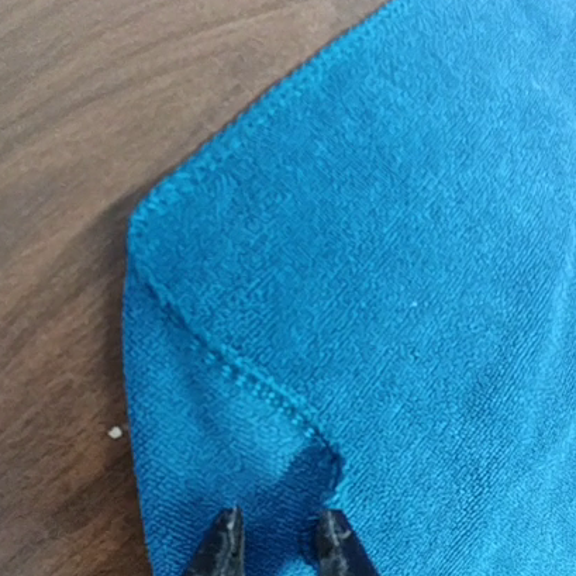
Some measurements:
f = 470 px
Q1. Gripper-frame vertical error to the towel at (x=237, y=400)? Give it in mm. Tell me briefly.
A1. You'd move 22 millimeters up.

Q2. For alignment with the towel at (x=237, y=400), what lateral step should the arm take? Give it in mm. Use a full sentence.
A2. The arm's lateral step to align the jaws with the towel at (x=237, y=400) is 10 millimeters left.

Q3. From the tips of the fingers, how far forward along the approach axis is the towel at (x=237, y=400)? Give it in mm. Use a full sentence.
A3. The fingertips would draw level with the towel at (x=237, y=400) after a forward move of 19 millimeters.

